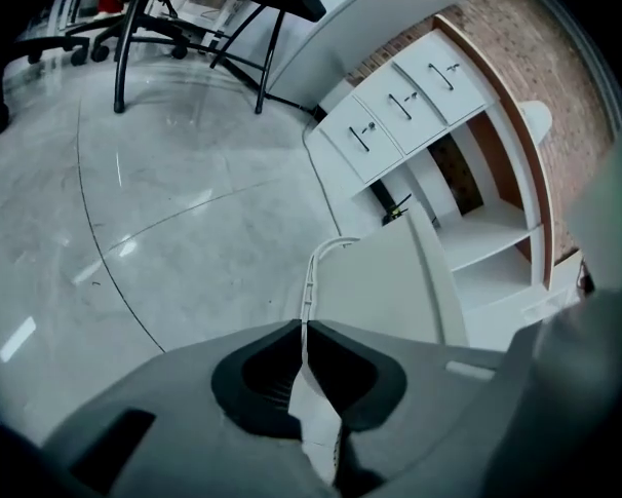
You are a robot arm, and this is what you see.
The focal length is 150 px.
Query: Determine the distance from the spot at <258, 250> to the spot at <355, 234>. Use cm.
Result: 37.7 centimeters
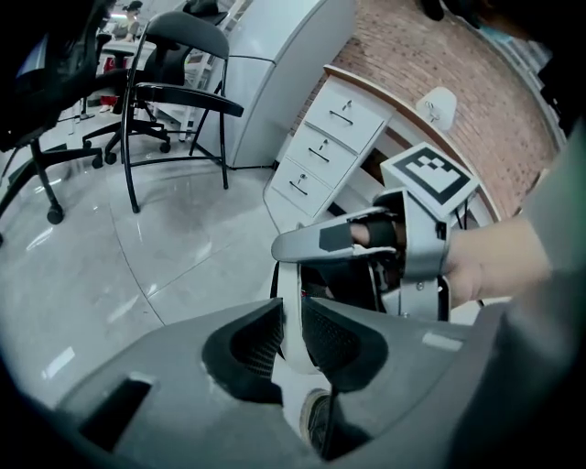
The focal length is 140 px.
Query: Determine the distance from the spot at <267, 141> to the spot at <338, 139>. Use cm.
Result: 62.4 centimeters
